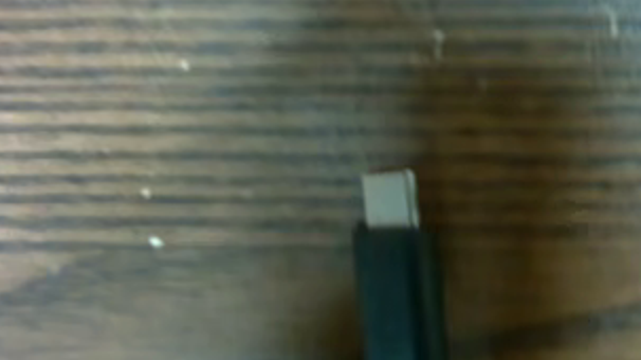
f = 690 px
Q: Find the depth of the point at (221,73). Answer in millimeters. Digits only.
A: 99
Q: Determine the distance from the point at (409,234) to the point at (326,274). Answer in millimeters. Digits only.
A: 18
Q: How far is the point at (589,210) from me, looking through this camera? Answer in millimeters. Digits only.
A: 90
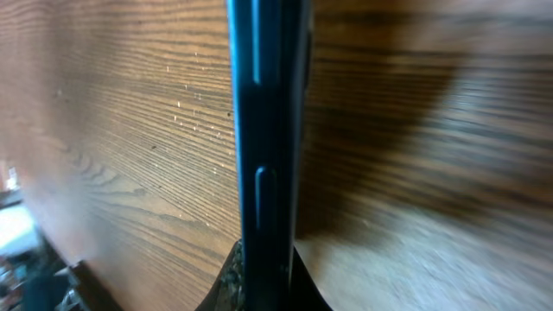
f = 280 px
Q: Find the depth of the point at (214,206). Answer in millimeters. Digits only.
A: 179
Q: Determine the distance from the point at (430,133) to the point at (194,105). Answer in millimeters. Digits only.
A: 126
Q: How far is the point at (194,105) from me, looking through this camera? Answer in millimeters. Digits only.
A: 167
